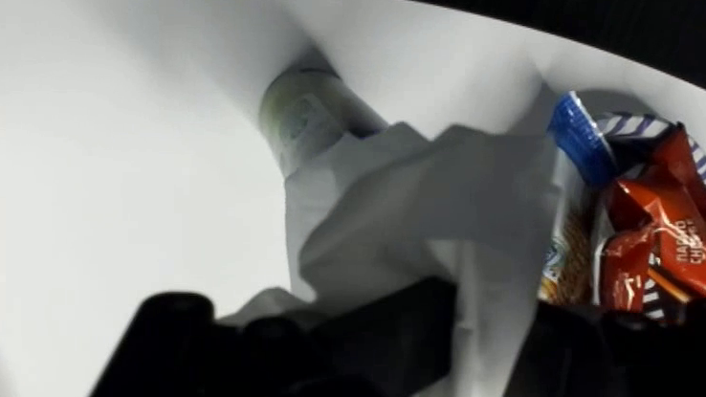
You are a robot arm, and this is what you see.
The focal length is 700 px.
the surface at 28,45 or the napkin at 422,216 farther away = surface at 28,45
the surface at 597,236 camera distance (cm) = 33.9
depth reading for the surface at 564,27 (cm) = 129.3
